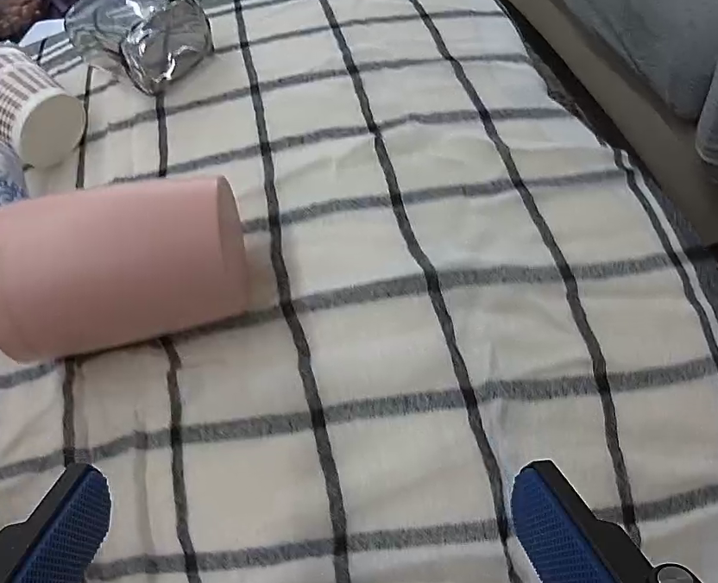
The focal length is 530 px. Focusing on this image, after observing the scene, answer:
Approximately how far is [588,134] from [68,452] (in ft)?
0.995

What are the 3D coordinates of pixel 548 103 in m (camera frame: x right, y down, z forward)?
(0.108, -0.107, 0.275)

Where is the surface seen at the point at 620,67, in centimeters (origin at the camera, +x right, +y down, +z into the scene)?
(36.8, -31.3, 63.2)

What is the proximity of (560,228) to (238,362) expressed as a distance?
0.513 ft

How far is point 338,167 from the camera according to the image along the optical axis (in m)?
0.265

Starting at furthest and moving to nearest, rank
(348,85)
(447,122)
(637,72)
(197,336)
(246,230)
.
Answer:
1. (637,72)
2. (348,85)
3. (447,122)
4. (246,230)
5. (197,336)

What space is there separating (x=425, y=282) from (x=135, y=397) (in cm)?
13.6

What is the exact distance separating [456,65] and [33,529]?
0.308 m

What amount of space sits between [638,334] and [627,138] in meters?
0.611

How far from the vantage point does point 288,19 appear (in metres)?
0.341

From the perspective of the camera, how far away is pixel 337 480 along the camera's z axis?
0.190 m

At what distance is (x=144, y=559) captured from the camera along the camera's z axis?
0.179 meters

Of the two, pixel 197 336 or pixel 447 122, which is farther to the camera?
pixel 447 122

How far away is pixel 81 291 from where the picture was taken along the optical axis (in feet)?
0.598

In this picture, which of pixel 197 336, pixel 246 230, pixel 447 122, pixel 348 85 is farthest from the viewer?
pixel 348 85

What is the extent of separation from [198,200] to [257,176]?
0.083m

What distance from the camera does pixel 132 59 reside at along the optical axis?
284 millimetres

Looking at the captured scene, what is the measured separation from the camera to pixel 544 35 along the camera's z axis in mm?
822

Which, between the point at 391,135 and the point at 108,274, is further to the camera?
the point at 391,135

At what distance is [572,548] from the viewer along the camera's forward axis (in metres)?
0.082

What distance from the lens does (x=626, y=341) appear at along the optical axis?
0.203 meters

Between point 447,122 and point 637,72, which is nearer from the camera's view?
point 447,122

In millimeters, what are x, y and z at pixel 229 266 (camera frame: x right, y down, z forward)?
(-48, -10, 196)
